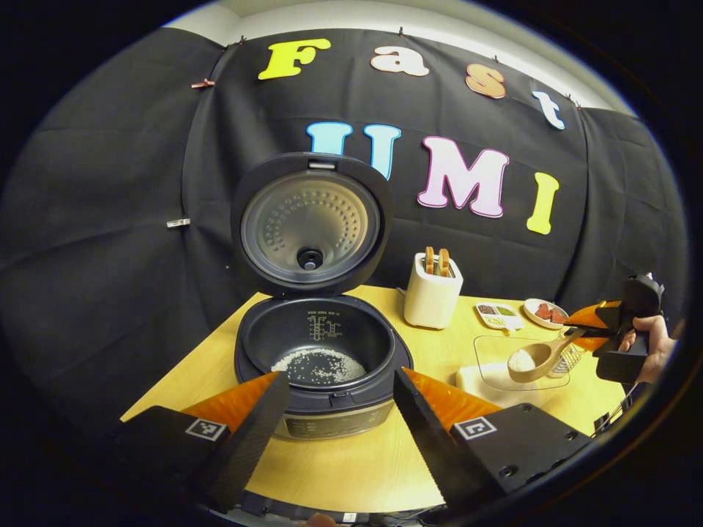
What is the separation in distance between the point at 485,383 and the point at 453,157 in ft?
2.648

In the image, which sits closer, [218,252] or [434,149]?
[434,149]

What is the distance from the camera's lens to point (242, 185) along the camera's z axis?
0.256 metres

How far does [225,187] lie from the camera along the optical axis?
804 mm

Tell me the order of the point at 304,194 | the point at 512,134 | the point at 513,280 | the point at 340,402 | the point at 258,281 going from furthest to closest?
1. the point at 513,280
2. the point at 512,134
3. the point at 258,281
4. the point at 304,194
5. the point at 340,402

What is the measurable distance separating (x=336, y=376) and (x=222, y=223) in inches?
31.87

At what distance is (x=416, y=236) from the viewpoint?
827 millimetres

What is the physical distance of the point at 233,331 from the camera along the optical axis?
20.41 inches

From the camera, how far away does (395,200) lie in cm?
79.9

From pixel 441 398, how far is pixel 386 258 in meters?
0.775

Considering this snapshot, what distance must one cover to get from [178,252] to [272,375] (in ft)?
3.066

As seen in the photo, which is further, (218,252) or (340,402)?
(218,252)

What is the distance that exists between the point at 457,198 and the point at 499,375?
26.55 inches

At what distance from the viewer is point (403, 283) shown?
88.0 cm

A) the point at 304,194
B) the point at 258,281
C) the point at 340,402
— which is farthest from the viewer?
the point at 258,281

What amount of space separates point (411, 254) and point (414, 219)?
5.80 inches

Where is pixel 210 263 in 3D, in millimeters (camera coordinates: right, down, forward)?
(-609, -1, 885)

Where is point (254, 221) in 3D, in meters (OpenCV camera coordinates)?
(-0.137, -0.068, 0.307)

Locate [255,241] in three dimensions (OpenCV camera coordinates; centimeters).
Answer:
(-14.4, -3.9, 32.9)

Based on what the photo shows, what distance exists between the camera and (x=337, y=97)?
67.6 centimetres

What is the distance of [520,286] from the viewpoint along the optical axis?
2.765ft

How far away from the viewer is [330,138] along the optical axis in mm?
740

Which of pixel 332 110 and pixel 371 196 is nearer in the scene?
pixel 371 196
